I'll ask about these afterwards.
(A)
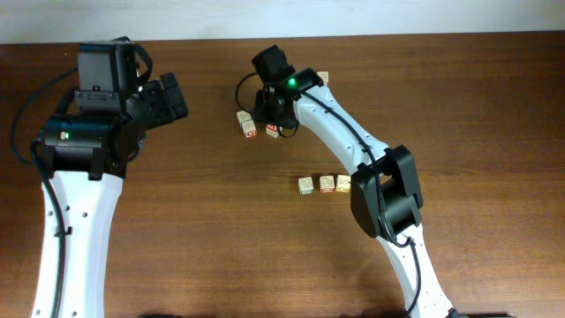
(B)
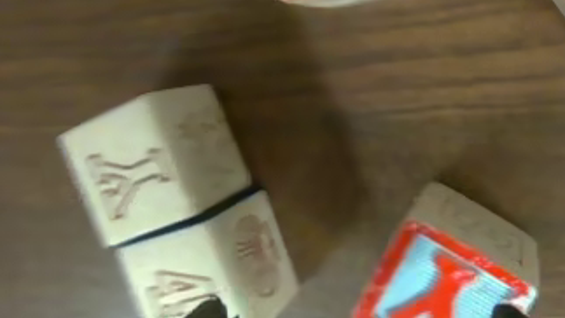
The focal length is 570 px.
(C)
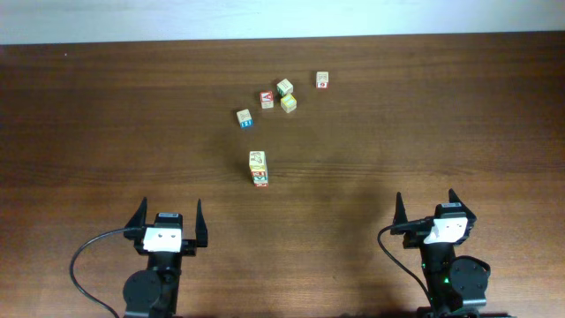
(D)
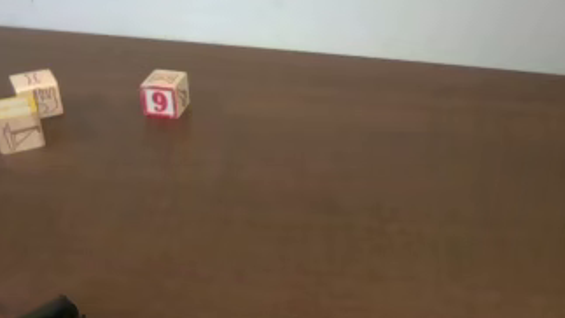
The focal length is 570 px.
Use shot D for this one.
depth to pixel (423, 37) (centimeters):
59.7
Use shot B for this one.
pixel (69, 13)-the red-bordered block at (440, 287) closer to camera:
red-bordered block at (440, 287)
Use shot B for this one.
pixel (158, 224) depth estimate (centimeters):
14.1
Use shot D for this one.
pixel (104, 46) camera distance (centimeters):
62.0
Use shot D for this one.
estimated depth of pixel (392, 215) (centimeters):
38.9
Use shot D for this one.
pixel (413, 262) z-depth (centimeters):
35.1
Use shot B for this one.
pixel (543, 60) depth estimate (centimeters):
12.6
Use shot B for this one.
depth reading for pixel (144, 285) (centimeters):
14.7
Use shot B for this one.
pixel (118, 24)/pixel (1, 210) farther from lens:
pixel (1, 210)
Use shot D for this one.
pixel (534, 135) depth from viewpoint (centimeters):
48.5
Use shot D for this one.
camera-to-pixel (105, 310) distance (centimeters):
32.2
